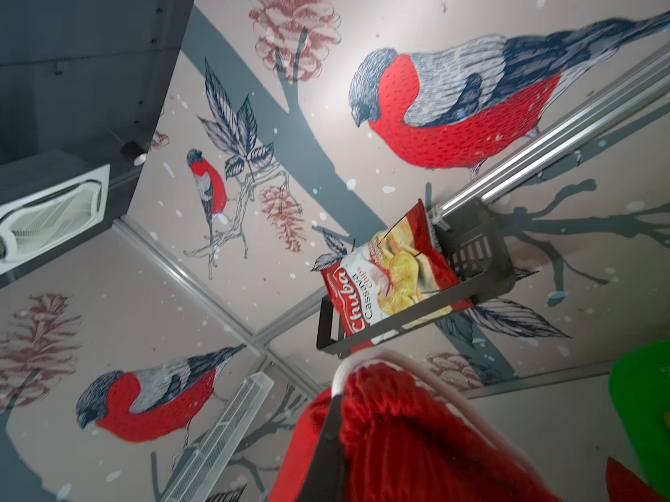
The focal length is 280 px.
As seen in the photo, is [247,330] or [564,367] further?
[247,330]

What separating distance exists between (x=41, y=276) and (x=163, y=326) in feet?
0.946

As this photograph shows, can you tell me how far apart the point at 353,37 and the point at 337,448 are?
1.630 ft

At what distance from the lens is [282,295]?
32.58 inches

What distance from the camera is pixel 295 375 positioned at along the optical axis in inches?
39.09

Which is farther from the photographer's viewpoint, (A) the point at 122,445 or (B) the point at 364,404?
(A) the point at 122,445

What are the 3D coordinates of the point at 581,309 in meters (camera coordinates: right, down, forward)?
(0.461, 0.103, 0.494)

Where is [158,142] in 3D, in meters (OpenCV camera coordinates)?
(-0.418, -0.243, 0.702)

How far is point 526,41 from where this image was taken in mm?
338

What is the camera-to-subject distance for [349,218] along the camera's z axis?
0.604 m

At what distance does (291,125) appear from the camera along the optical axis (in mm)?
544

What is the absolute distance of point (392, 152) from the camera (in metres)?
0.489

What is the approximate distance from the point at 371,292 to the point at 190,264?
0.644 meters

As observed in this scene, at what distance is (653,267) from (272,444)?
0.988 m

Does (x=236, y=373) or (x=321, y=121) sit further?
(x=236, y=373)

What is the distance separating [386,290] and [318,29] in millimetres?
407

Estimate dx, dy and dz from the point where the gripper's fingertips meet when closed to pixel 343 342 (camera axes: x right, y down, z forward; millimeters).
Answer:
(11, 114, 445)

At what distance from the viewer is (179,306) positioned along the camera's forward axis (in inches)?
35.27

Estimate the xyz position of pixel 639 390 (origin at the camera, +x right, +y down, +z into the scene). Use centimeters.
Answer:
(43.3, 18.5, 37.0)

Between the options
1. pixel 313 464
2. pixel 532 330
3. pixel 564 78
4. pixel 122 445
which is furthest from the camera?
pixel 122 445

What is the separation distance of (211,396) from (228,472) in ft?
0.624

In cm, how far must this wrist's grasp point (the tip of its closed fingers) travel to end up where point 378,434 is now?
2.2

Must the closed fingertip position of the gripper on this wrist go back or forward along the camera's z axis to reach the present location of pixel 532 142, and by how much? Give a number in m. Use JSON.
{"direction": "forward", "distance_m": 0.290}

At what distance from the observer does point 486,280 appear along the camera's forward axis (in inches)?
13.89

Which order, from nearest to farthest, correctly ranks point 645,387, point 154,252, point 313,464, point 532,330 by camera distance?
point 313,464 → point 645,387 → point 532,330 → point 154,252

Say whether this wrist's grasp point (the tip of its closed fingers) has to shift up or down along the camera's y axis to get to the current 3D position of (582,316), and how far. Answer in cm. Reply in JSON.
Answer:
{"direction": "down", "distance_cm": 6.8}

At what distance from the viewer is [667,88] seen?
11.78 inches
